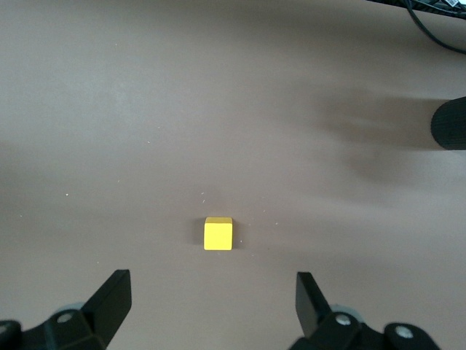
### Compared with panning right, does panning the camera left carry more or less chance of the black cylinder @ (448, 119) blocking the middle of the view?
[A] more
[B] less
B

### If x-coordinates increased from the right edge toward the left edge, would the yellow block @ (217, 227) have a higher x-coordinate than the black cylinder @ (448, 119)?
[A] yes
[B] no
A

